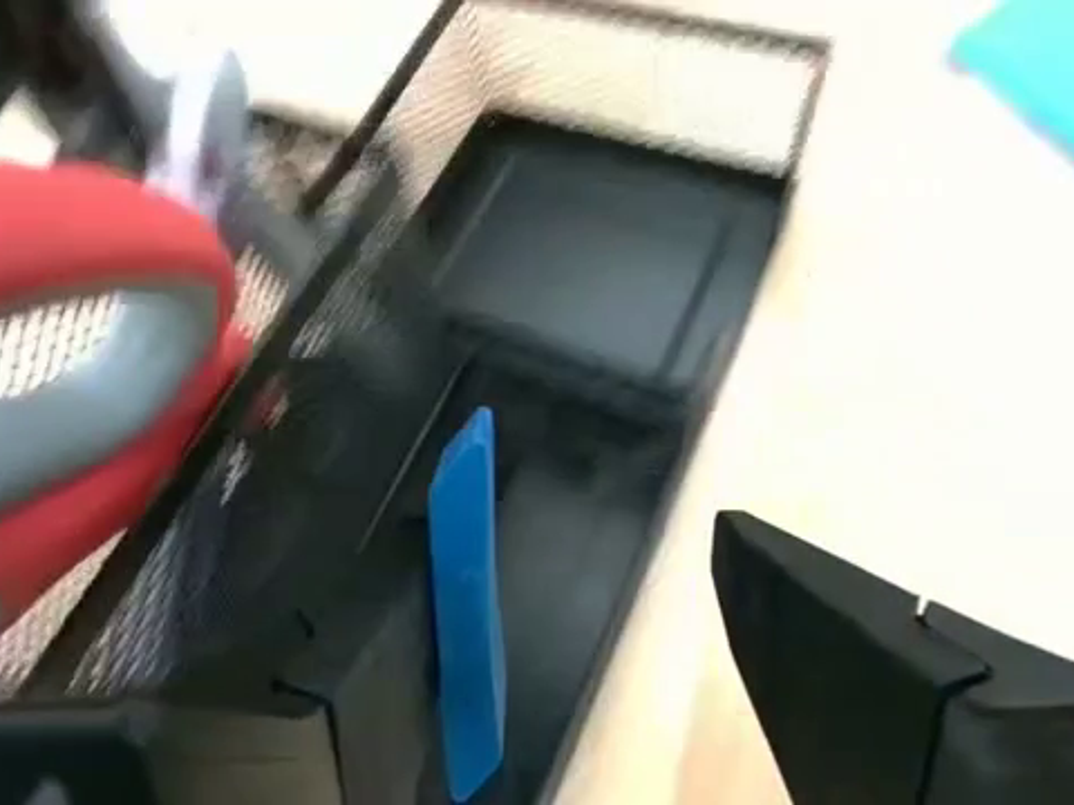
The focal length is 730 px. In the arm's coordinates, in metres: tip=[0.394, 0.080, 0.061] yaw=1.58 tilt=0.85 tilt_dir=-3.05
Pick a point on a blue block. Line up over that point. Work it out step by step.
Blue block: pixel (455, 555)
Spot straight below the gripper: (583, 627)
Gap right in the image ≈ -0.013 m
Gap up in the image ≈ -0.011 m (measured parallel to the ground, though from here the point appears above the landing spot)
Image right, in the arm's axes = (cos(yaw), sin(yaw)) = (cos(1.58), sin(1.58)) = (-0.009, 1.000)
Image up, in the arm's axes = (-sin(yaw), cos(yaw)) = (-1.000, -0.009)
Move = gap right × image right + gap up × image up = -0.013 × (-0.009, 1.000) + (-0.011) × (-1.000, -0.009) = (0.011, -0.013) m
Target = tip + move = (0.394, 0.080) + (0.011, -0.013) = (0.405, 0.067) m
Distance to move = √(0.011² + (-0.013)²) = 0.017 m
Lined up to begin with (within 0.02 m)? 0.017 < 0.02, so yes
